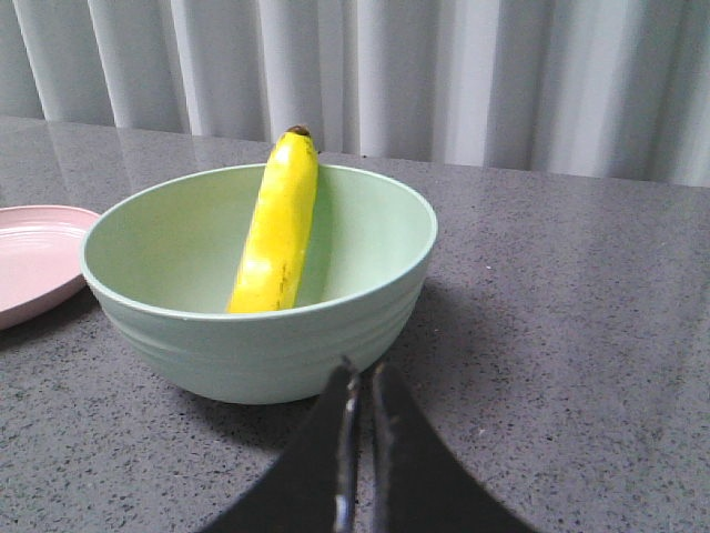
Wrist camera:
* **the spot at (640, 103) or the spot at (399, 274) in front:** the spot at (399, 274)
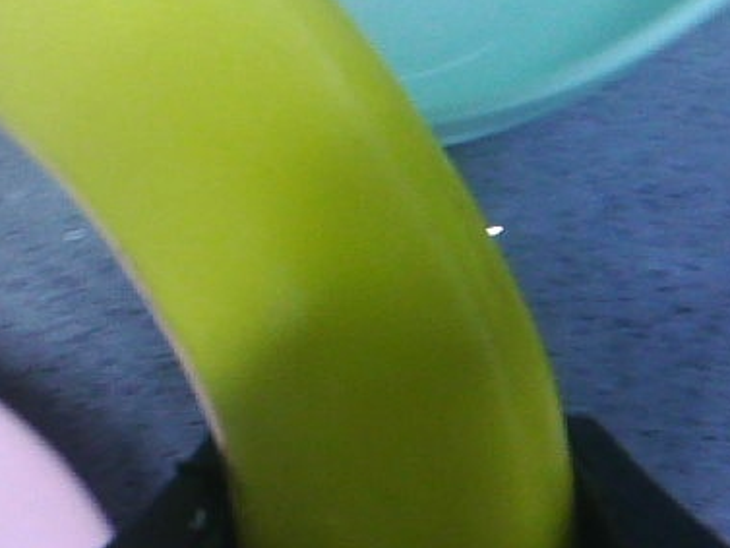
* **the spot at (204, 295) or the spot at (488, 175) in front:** the spot at (204, 295)
